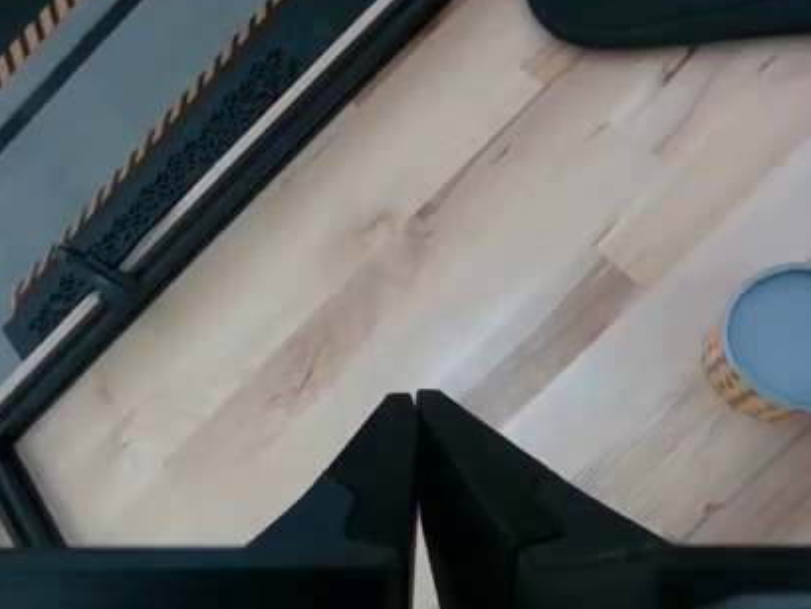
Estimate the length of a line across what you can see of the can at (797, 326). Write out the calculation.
Actual size ≈ 6.5 cm
Edge pixels: (789, 264), (810, 411)
Size in the image = sqrt((810 - 789)^2 + (411 - 264)^2) = 148 px
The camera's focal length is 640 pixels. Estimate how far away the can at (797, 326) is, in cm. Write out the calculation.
Depth = focal length * actual size / size in the image = 640 * 6.5 / 148 = 28.1 cm
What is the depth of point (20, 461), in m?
0.462
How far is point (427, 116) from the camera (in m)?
0.422
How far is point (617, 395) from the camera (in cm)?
34.3
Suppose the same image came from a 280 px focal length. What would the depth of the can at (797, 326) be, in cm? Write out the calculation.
Depth = focal length * actual size / size in the image = 280 * 6.5 / 148 = 12.3 cm
